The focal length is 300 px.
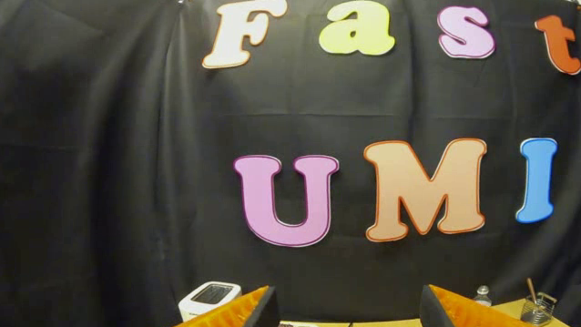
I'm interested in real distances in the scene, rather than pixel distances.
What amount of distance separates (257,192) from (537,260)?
2.941 ft

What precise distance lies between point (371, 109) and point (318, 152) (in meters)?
0.191

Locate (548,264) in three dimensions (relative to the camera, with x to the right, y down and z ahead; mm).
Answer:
(795, 386, 598)

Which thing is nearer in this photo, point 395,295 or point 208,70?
point 395,295

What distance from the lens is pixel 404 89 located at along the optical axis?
71.3 cm

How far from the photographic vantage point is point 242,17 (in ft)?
2.801

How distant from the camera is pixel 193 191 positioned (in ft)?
2.827

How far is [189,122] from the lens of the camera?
2.885 ft

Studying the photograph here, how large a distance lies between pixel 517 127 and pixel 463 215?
0.337 m

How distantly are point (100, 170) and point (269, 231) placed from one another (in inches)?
21.29

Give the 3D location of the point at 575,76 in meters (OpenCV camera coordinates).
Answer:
(0.908, -0.332, 0.560)

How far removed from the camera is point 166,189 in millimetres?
869

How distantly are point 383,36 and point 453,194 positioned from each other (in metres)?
0.545

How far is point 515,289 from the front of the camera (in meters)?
0.624

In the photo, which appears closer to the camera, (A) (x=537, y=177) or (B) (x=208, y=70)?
(A) (x=537, y=177)

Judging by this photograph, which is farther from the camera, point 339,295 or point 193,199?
point 193,199

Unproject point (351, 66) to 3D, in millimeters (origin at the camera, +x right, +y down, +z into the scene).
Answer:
(160, -307, 758)

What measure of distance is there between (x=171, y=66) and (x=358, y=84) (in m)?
0.644

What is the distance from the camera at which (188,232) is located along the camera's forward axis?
85.6 cm

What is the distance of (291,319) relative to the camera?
778mm

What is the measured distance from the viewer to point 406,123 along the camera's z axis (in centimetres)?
70.8
